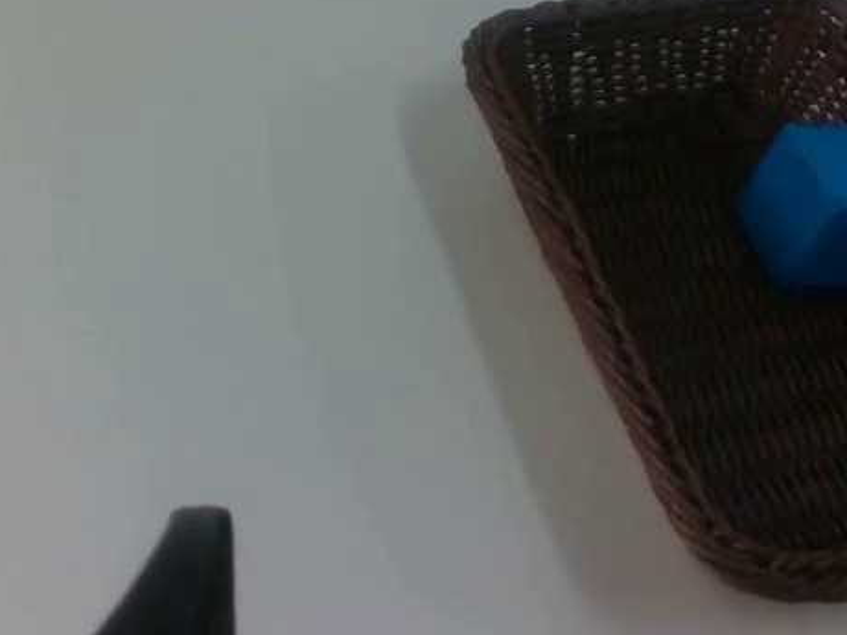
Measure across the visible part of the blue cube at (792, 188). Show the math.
Real size ≈ 7.0 cm
Opposite edges: (792, 124), (792, 289)
Size in pixels = 289 − 124 = 165 px
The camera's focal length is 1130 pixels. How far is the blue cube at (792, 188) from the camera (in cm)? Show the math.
Depth = focal length × real size ÷ size in pixels = 1130 × 7.0 ÷ 165 = 47.9 cm
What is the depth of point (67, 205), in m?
0.54
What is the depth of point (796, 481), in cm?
43.6
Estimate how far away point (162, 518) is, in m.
0.43
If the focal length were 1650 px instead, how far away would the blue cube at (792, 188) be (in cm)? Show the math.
Depth = focal length × real size ÷ size in pixels = 1650 × 7.0 ÷ 165 = 70.0 cm
